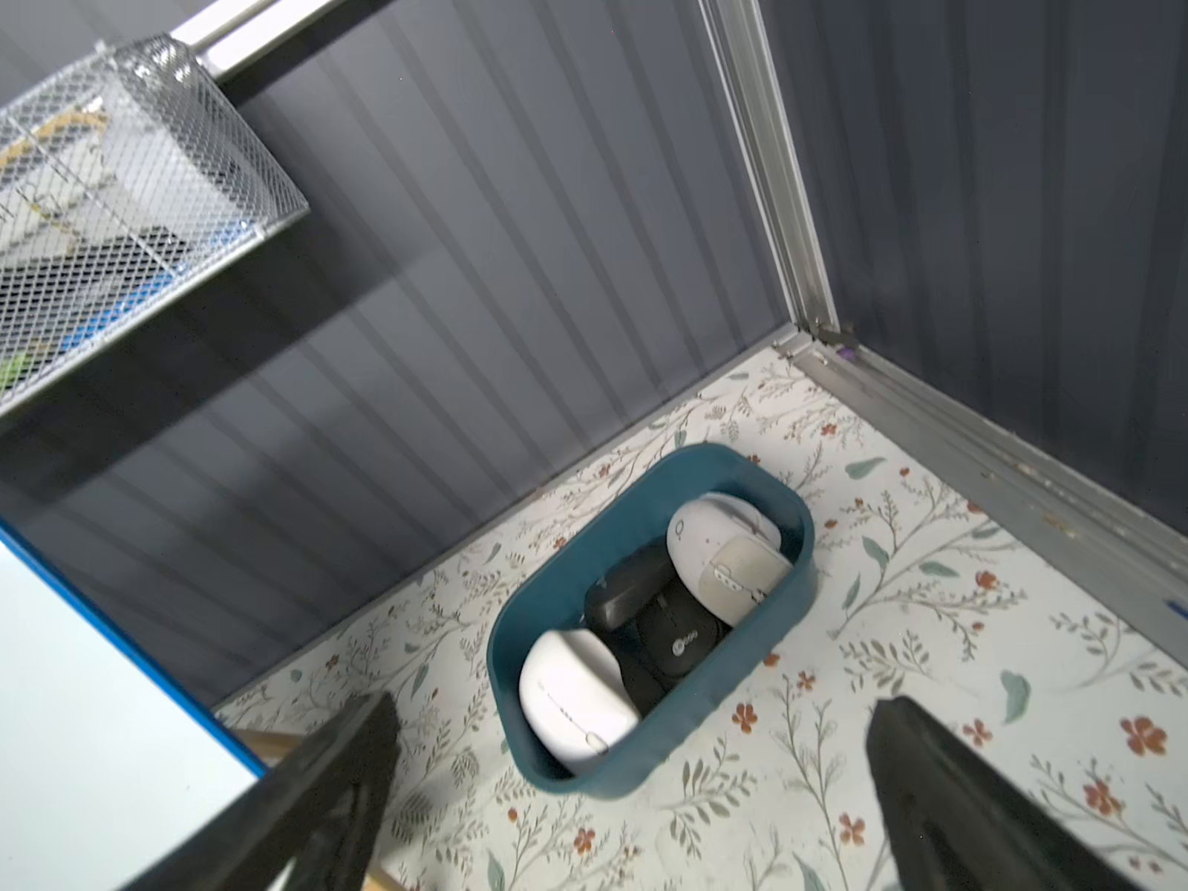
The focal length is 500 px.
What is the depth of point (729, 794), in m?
0.307
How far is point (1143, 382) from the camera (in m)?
0.290
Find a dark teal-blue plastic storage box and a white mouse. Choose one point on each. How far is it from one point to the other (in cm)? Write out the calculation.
Dark teal-blue plastic storage box: pixel (701, 468), depth ≈ 43.7 cm
White mouse: pixel (578, 707), depth ≈ 32.7 cm
Offset in the image plane ≈ 16.8 cm
Depth offset = 43.7 − 32.7 = 11.0 cm
Total distance = √(offset in the image plane² + depth offset²) = √(16.8² + 11.0²) = 20.1 cm
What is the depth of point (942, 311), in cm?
41.3
